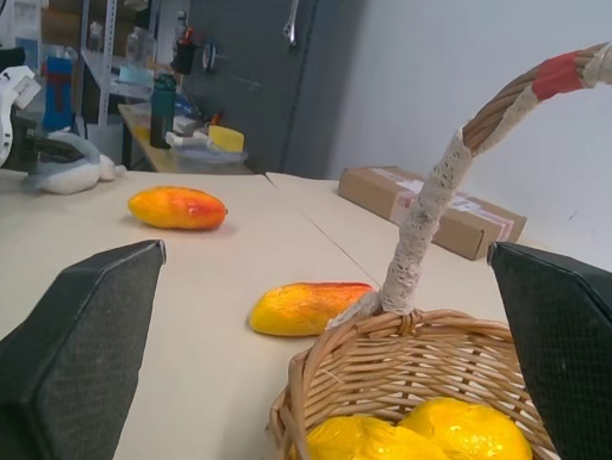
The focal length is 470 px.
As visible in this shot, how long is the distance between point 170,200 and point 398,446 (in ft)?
1.22

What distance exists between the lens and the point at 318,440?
24.1 cm

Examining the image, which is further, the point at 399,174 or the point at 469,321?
the point at 399,174

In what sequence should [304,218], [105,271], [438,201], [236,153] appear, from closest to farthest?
[105,271] < [438,201] < [304,218] < [236,153]

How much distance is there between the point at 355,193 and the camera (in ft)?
2.59

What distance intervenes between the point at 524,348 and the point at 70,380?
0.250 feet

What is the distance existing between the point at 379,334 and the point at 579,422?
195mm

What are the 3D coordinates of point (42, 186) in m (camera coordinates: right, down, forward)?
(-0.322, -0.053, 0.563)

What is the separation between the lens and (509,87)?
0.19m

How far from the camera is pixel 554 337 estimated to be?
0.256ft

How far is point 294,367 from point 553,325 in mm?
147

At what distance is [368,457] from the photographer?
231 mm

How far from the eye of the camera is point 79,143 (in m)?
0.60

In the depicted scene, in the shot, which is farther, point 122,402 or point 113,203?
point 113,203

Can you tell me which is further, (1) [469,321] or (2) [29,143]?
(2) [29,143]

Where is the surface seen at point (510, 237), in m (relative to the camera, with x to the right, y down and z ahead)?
(0.321, 0.012, 0.746)

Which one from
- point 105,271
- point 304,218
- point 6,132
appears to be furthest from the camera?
point 304,218

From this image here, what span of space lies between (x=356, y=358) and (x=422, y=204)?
0.305 feet

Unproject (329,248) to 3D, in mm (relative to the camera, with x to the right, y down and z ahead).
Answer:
(29, 23, 592)

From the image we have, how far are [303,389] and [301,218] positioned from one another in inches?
19.21

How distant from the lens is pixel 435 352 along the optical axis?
28.8 centimetres

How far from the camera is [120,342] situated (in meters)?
0.08

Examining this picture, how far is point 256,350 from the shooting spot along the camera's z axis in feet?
1.22
